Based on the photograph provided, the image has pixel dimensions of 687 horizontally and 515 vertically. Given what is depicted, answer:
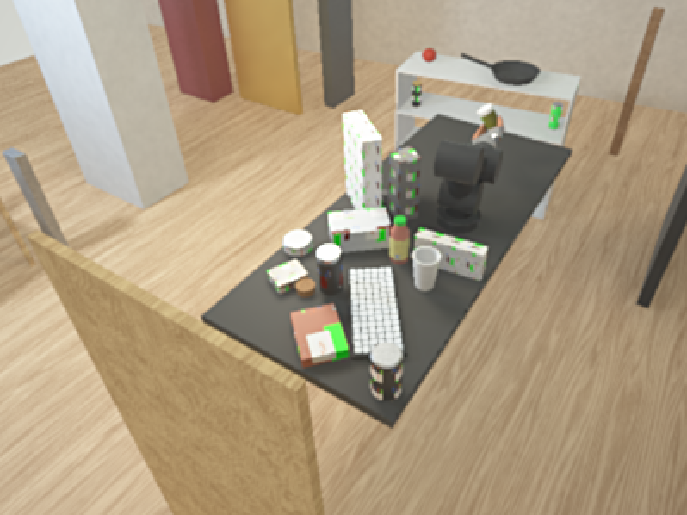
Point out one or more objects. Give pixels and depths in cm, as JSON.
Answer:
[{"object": "cup", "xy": [426, 271], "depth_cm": 136.1}, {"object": "box", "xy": [362, 161], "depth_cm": 149.8}, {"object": "keyboard", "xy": [372, 310], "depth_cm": 135.1}, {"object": "jar", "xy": [329, 269], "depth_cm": 135.4}]

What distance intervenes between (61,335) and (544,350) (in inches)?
80.35

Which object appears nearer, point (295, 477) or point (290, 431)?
point (290, 431)

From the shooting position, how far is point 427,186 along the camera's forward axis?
5.851 feet

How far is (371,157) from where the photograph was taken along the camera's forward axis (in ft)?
4.917

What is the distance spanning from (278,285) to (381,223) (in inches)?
13.59

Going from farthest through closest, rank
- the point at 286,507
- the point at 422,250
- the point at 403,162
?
1. the point at 403,162
2. the point at 422,250
3. the point at 286,507

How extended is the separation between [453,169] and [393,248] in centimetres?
27.1

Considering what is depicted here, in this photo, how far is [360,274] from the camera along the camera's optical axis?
1.452m

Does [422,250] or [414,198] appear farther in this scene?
[414,198]

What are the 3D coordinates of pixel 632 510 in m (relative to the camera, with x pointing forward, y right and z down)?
(1.700, 0.925, 0.804)

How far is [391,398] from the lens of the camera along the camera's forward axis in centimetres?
116.8

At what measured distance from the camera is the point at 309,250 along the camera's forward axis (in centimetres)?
154.7

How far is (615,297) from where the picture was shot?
2385 mm

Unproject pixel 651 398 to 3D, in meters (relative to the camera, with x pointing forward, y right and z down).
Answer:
(1.991, 1.170, 0.532)

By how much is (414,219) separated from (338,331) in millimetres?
520

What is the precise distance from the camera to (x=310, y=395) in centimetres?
208.9

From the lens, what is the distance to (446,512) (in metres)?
1.736
